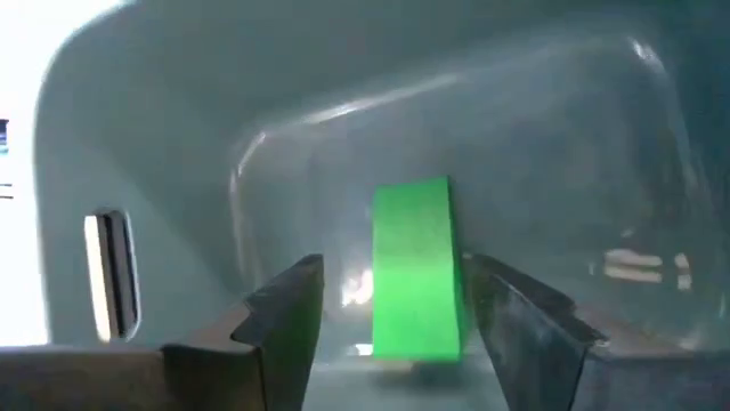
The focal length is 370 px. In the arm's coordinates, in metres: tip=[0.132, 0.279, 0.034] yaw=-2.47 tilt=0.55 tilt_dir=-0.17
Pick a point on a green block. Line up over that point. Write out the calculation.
Green block: at (416, 268)
Where the gripper would land: (419, 266)
Gap right in the image ≈ -0.001 m
Gap up in the image ≈ 0.000 m
Image right, in the arm's axes = (cos(yaw), sin(yaw)) = (cos(-2.47), sin(-2.47)) = (-0.783, -0.622)
Image up, in the arm's axes = (-sin(yaw), cos(yaw)) = (0.622, -0.783)
Move = gap right · image right + gap up · image up = -0.001 · (-0.783, -0.622) + 0.000 · (0.622, -0.783) = (0.001, 0.001) m
New position = tip + move = (0.132, 0.279) + (0.001, 0.001) = (0.133, 0.280) m
Distance to move = √(0.001² + 0.001²) = 0.001 m
Already lined up (within 0.02 m)? 0.001 < 0.02, so yes
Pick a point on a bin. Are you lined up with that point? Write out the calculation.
Bin: at (514, 136)
Where the gripper would land: (419, 266)
Gap right in the image ≈ 0.032 m
Gap up in the image ≈ 0.046 m
Image right, in the arm's axes = (cos(yaw), sin(yaw)) = (cos(-2.47), sin(-2.47)) = (-0.783, -0.622)
Image up, in the arm's axes = (-sin(yaw), cos(yaw)) = (0.622, -0.783)
Move = gap right · image right + gap up · image up = 0.032 · (-0.783, -0.622) + 0.046 · (0.622, -0.783) = (0.004, -0.056) m
New position = tip + move = (0.132, 0.279) + (0.004, -0.056) = (0.136, 0.223) m
Distance to move = √(0.004² + (-0.056)²) = 0.056 m
Lined up (within 0.02 m)? 0.056 ≥ 0.02, so no
